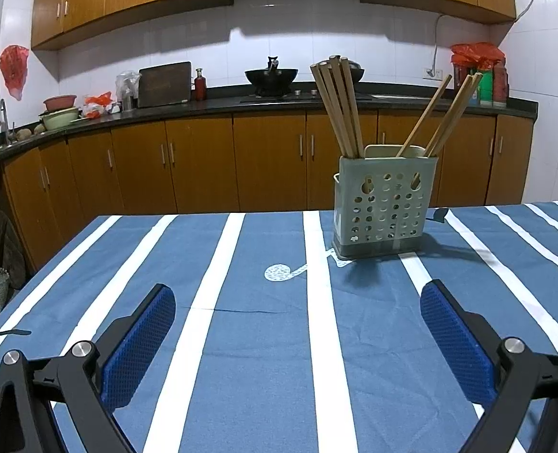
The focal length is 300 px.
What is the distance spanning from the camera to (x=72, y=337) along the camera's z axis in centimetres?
26.2

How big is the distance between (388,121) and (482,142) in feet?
2.163

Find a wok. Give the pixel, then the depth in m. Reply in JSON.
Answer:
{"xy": [272, 75], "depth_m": 1.492}

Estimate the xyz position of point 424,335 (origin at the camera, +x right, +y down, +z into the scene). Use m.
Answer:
(0.146, 0.115, 0.264)

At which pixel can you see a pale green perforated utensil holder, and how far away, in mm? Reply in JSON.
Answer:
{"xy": [383, 207], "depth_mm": 372}

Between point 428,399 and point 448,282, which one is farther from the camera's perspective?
point 448,282

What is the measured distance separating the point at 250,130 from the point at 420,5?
152.3cm

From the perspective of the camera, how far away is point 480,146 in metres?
1.447

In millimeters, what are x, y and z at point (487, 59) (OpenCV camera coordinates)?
(1478, -1161, 1456)

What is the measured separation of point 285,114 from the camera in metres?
1.436

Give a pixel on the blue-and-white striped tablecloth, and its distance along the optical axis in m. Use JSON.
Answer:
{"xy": [251, 344], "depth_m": 0.278}

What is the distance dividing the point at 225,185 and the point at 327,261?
1304 mm

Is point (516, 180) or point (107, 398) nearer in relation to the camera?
point (107, 398)

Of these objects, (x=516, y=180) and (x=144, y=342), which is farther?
(x=516, y=180)

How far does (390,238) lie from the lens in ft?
1.298

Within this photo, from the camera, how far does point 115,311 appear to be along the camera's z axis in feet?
1.017

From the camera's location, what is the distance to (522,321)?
24.3 centimetres

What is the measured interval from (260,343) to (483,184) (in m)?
1.880

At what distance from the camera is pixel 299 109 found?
56.04 inches

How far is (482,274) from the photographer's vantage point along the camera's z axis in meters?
0.334
